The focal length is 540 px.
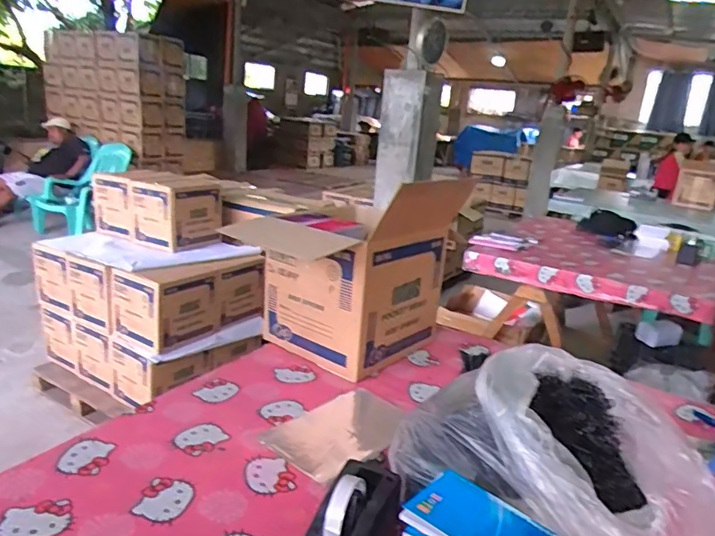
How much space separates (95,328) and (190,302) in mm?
606

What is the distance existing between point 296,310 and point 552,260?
1.53 metres

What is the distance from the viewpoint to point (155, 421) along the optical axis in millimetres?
941

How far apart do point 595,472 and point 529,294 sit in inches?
68.78

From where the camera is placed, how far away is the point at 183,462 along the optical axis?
839 mm

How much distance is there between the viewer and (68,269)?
2.62 metres

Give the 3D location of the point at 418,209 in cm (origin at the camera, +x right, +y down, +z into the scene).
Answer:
(12.4, -11.9, 108.5)

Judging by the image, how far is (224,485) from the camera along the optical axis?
0.79 m

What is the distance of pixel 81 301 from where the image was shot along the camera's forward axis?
2.65 m

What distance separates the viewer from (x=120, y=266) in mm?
2331

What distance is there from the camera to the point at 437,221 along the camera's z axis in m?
1.17

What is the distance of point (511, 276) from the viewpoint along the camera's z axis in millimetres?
2372

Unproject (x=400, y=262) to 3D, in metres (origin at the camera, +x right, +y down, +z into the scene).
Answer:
(0.092, -0.012, 1.139)

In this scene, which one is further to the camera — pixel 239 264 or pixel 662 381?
pixel 239 264

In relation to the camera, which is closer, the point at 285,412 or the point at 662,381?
the point at 285,412

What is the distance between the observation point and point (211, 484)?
788 mm

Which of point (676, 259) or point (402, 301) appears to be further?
point (676, 259)

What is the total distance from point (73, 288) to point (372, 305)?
2087mm

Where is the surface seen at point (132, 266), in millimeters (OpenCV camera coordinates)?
(-979, -8, 2328)

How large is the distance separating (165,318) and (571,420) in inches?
75.75

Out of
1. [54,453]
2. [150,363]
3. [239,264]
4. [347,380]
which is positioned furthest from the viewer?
[239,264]

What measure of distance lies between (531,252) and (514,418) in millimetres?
1992

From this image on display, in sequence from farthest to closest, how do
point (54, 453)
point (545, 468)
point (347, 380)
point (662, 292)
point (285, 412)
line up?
point (662, 292)
point (347, 380)
point (285, 412)
point (54, 453)
point (545, 468)
